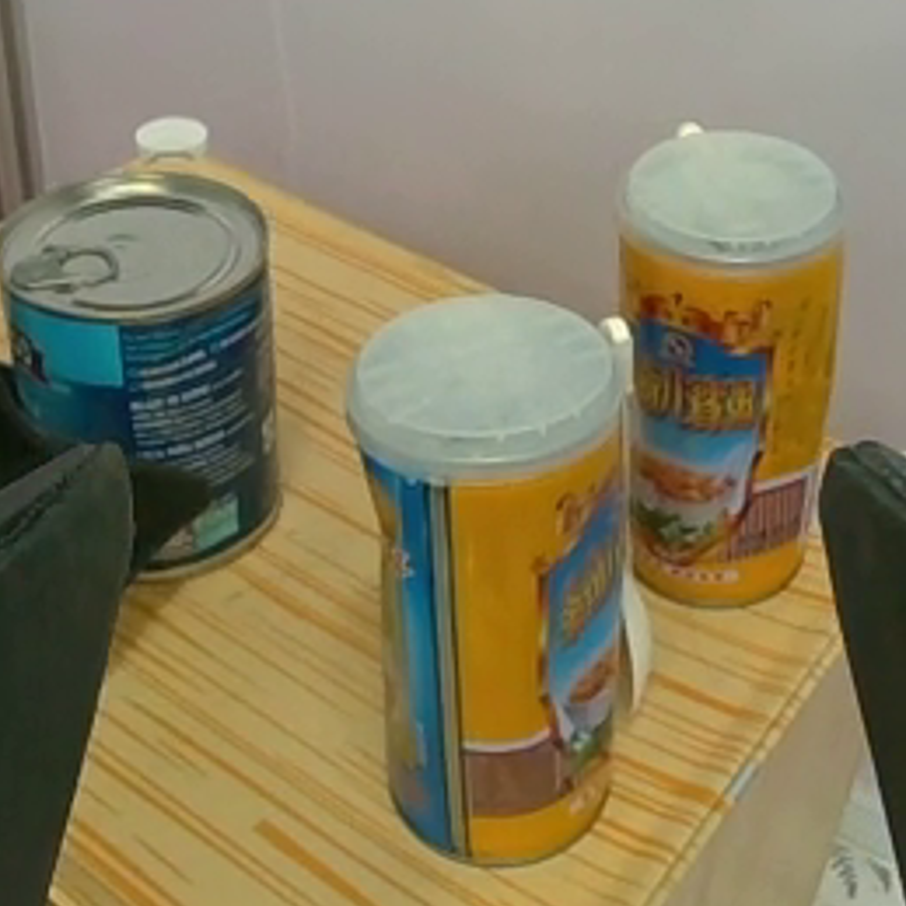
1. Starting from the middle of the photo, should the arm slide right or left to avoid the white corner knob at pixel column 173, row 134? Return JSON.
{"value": "right"}
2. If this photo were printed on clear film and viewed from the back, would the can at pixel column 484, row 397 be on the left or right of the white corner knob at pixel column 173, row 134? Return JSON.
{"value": "left"}
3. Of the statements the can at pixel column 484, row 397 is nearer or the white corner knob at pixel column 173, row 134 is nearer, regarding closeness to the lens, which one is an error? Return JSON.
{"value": "the white corner knob is nearer"}
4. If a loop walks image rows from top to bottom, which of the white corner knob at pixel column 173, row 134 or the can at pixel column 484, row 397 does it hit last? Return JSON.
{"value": "the can"}
